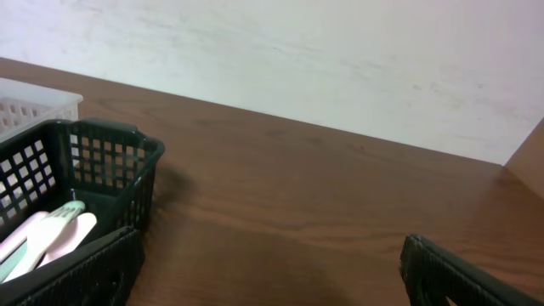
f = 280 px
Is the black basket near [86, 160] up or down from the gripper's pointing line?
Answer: You'd move down.
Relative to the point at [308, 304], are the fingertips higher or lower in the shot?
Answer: In the shot, the fingertips appear higher than the point at [308, 304].
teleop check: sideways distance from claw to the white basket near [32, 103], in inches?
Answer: Something like 11.0 inches to the left.
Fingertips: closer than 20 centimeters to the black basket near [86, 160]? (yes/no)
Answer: no
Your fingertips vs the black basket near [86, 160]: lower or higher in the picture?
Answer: In the picture, the fingertips appear lower than the black basket near [86, 160].
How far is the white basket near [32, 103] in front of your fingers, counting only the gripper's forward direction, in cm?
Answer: 24.1 centimeters in the pointing direction.
